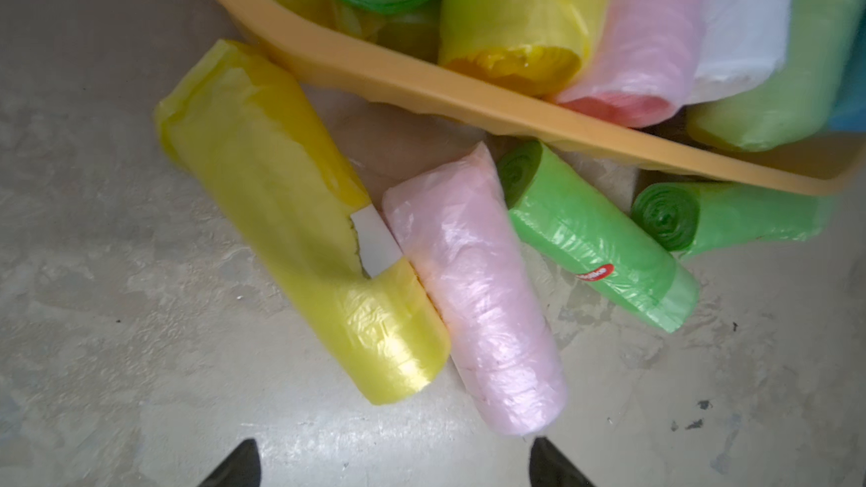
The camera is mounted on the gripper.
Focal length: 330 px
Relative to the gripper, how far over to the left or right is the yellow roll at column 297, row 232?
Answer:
left: 34 millimeters
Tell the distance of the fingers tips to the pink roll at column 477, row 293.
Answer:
approximately 70 millimeters
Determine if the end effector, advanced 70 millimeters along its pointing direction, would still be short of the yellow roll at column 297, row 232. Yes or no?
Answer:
no
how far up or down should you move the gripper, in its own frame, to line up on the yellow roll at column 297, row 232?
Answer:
up: 45 millimeters
